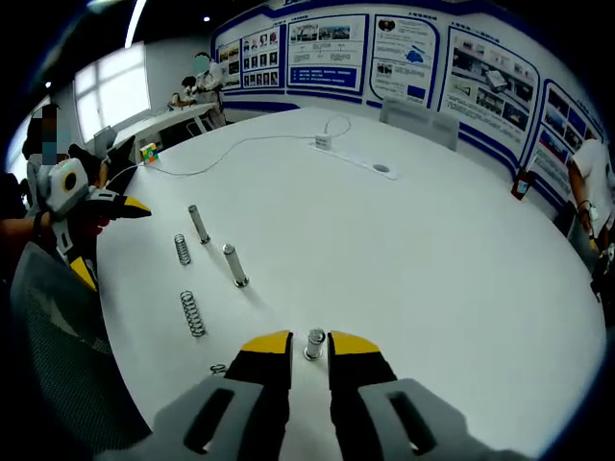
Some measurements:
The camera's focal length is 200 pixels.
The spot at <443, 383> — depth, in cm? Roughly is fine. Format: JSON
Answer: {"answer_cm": 13}
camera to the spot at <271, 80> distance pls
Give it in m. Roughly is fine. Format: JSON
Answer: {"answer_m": 2.33}
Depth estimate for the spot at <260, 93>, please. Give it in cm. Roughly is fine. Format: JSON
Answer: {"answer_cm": 262}
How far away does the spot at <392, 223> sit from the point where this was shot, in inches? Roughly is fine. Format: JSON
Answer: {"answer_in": 12}
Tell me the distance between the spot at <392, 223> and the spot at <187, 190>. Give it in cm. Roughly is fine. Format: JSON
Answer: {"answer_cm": 39}
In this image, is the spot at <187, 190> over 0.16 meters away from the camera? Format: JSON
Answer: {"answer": true}
